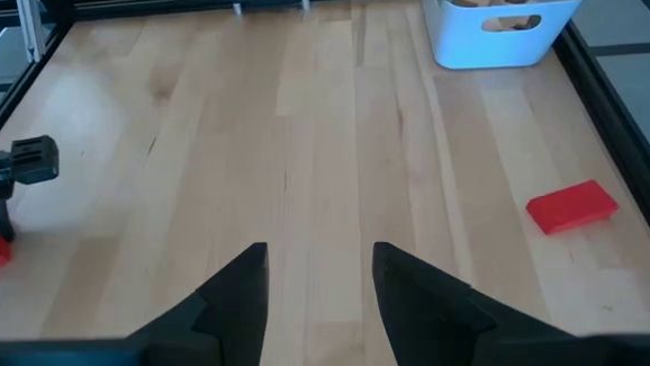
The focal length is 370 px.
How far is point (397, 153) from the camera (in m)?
0.384
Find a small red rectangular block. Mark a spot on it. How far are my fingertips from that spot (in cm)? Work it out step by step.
Where the fingertips would meet: pixel (327, 260), depth: about 10.9 cm
Small red rectangular block: pixel (577, 205), depth: about 31.1 cm
Ahead = object depth - fingertip depth = 31.1 - 10.9 = 20.2 cm
Right of the fingertips: about 23.5 cm
Down from the fingertips: about -1.2 cm
Straight-line distance = sqrt(ahead^2 + right^2 + down^2) = sqrt(20.2^2 + 23.5^2 + (-1.2)^2) = 31.0 cm
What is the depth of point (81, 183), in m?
0.418
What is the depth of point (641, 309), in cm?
27.3
